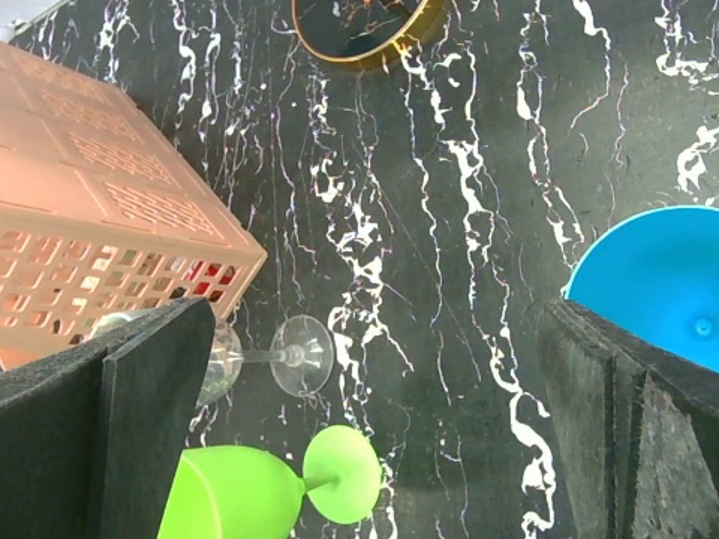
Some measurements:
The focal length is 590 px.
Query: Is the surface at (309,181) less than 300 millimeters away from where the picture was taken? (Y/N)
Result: N
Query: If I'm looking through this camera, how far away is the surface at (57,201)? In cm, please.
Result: 40.4 centimeters
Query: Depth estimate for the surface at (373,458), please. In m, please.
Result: 0.460 meters
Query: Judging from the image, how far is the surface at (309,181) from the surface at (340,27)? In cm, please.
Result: 13.7 centimeters
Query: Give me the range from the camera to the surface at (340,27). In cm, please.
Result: 50.5 centimeters
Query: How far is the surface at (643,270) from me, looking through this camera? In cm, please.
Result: 26.2 centimeters
